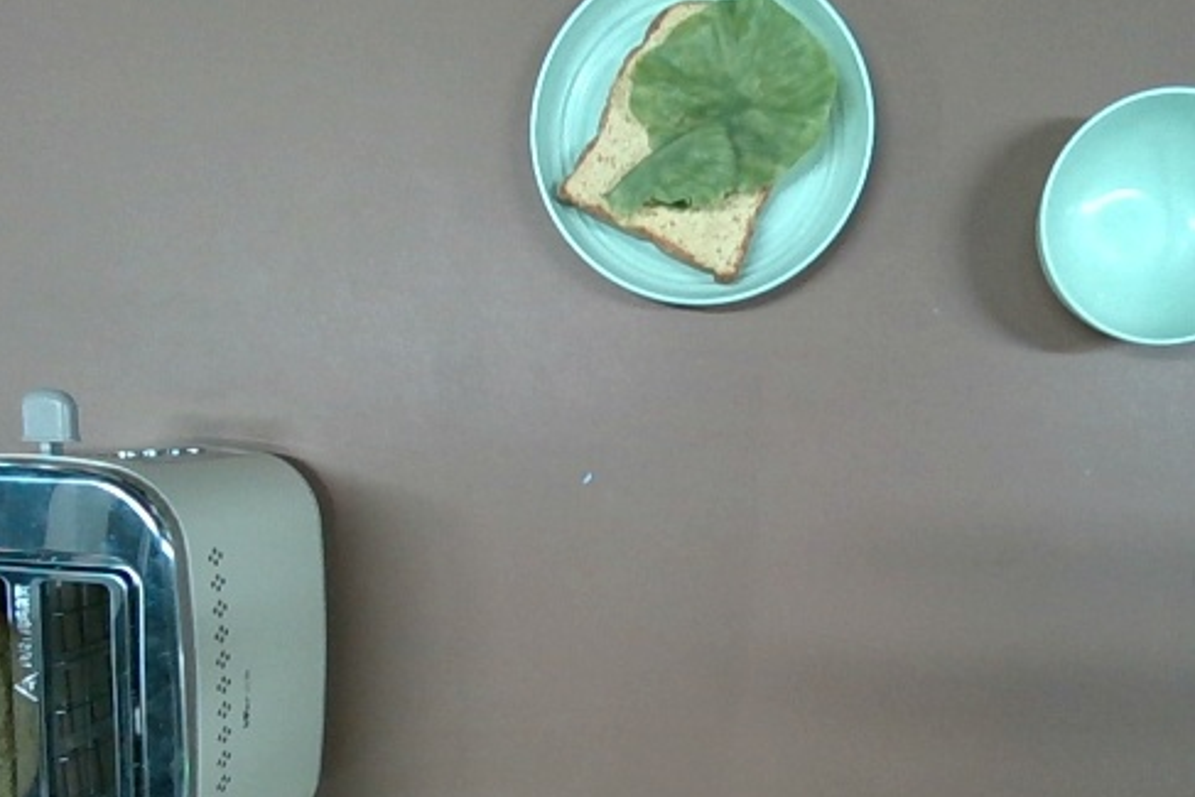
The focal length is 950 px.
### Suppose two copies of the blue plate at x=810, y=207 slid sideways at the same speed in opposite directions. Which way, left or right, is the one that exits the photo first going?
right

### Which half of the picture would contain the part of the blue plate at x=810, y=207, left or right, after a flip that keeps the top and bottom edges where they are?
left

